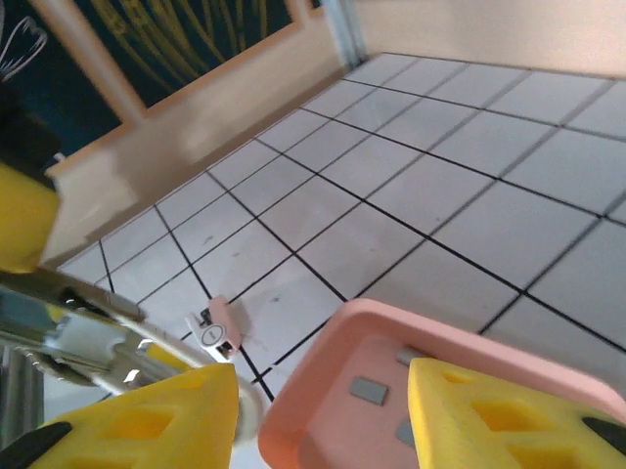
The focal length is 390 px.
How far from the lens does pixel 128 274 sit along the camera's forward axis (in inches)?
20.13

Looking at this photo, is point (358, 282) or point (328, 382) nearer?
point (328, 382)

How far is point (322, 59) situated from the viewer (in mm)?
758

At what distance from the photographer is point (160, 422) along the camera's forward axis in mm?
71

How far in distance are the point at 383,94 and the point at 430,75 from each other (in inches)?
2.99

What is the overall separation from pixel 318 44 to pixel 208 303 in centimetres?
57.8

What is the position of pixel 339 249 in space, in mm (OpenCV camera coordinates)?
(28, 11, 401)

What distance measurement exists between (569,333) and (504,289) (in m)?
0.054

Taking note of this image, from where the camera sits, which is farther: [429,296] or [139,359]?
[429,296]

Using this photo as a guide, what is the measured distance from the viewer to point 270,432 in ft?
0.827

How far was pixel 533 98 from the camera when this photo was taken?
0.461m

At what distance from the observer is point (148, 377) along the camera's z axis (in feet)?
0.442

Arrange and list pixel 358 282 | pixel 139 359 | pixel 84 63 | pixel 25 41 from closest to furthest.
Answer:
pixel 139 359 → pixel 358 282 → pixel 25 41 → pixel 84 63

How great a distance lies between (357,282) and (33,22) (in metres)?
0.554

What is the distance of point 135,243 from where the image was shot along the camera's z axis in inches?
22.09

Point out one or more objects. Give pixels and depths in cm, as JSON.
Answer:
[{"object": "staples", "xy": [368, 390], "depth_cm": 28.1}]

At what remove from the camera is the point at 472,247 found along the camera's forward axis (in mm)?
342

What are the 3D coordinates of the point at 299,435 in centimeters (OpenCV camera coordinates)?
(-0.9, 14.1, 27.5)
